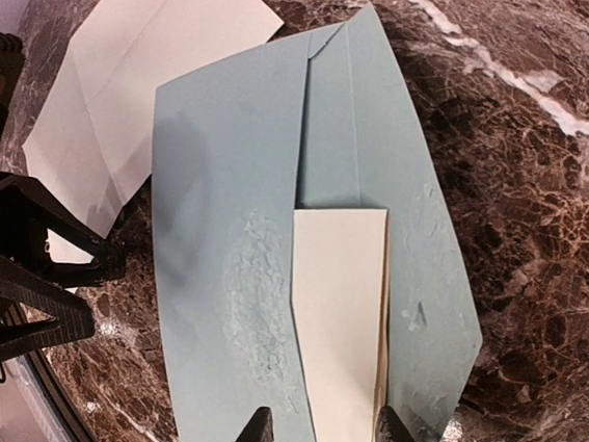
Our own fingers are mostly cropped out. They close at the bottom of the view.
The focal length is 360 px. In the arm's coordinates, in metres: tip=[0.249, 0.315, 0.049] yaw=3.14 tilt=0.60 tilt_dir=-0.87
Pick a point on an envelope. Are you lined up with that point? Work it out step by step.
Envelope: pixel (301, 121)
Going straight down, the gripper lands at: (360, 382)
Error right in the image ≈ -0.024 m
Error up in the image ≈ 0.098 m
Image right, in the arm's axes = (cos(yaw), sin(yaw)) = (cos(3.14), sin(3.14)) = (-1.000, 0.002)
Image up, in the arm's axes = (-sin(yaw), cos(yaw)) = (-0.002, -1.000)
Move = error right × image right + error up × image up = -0.024 × (-1.000, 0.002) + 0.098 × (-0.002, -1.000) = (0.024, -0.098) m
New position = tip + move = (0.249, 0.315) + (0.024, -0.098) = (0.273, 0.217) m
Length of the move = √(0.024² + (-0.098)²) = 0.101 m
Lined up (within 0.02 m)? 0.101 ≥ 0.02, so no
